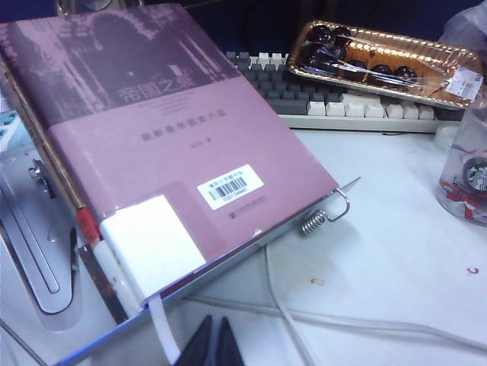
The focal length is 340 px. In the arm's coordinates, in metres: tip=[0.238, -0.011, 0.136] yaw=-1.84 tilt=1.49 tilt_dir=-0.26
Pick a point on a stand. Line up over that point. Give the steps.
Stand: pixel (55, 293)
Where the gripper would land: below the image
Gap right in the image ≈ -0.128 m
Gap up in the image ≈ 0.096 m
Image right, in the arm's axes = (cos(yaw), sin(yaw)) = (cos(-1.84), sin(-1.84)) = (-0.266, -0.964)
Image up, in the arm's axes = (-sin(yaw), cos(yaw)) = (0.964, -0.266)
Move = gap right * image right + gap up * image up = -0.128 * (-0.266, -0.964) + 0.096 * (0.964, -0.266) = (0.127, 0.098) m
Goal = tip + move = (0.238, -0.011) + (0.127, 0.098) = (0.365, 0.087) m
Length of the move = sqrt(0.127^2 + 0.098^2) = 0.160 m
Already lined up (within 0.02 m)? 0.160 >= 0.02, so no
